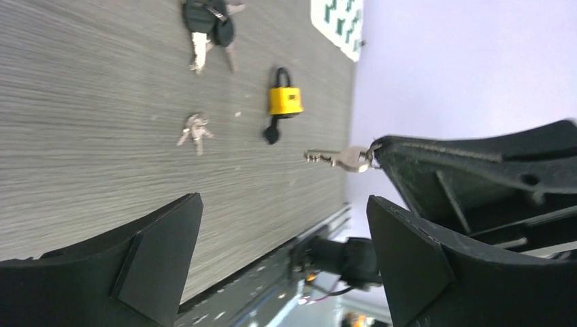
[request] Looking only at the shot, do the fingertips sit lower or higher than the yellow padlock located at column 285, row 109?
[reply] lower
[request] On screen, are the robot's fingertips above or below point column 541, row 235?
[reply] above
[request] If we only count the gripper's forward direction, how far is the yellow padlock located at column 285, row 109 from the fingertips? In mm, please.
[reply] 222mm
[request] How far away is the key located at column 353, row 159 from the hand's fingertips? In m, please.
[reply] 0.049m
